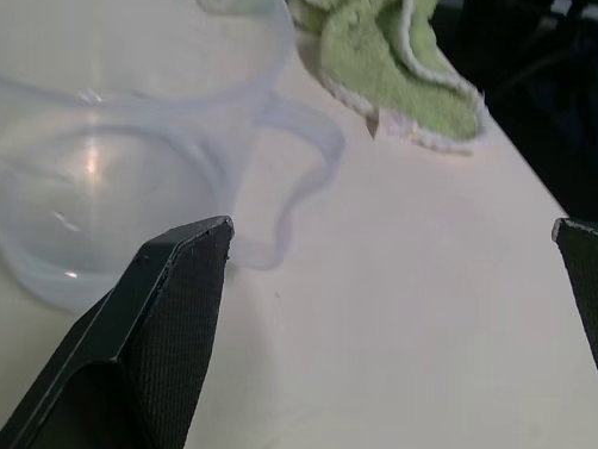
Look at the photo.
(1) Could you check which is nearer to the camera, the spot at pixel (187, 235) or the spot at pixel (368, 36)?
Solution: The spot at pixel (187, 235)
(2) Could you check which is nearer to the camera, the spot at pixel (200, 373) or the spot at pixel (453, 153)?
Solution: The spot at pixel (200, 373)
(3) I need to know if the spot at pixel (415, 173) is closer than 40 cm to the camera.
Solution: Yes
(4) The spot at pixel (458, 150) is how far from the camera? [cm]
Solution: 31.7 cm
